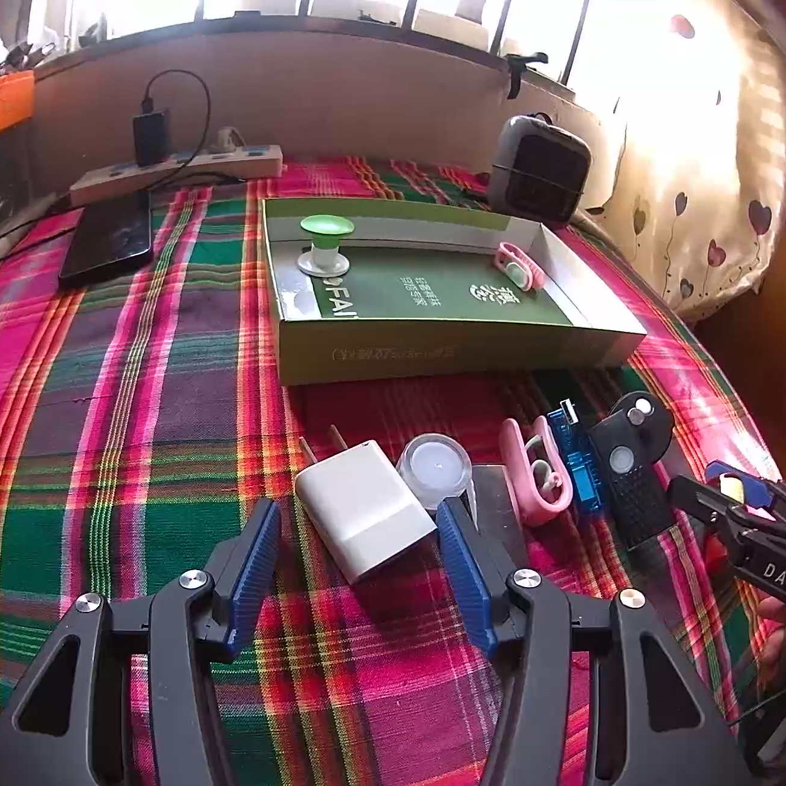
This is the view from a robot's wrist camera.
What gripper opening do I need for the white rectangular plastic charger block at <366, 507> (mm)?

34

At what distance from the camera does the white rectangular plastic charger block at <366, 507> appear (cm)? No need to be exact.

12

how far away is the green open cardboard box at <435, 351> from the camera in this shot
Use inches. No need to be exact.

7

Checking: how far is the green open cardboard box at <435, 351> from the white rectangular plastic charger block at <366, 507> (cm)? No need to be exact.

8

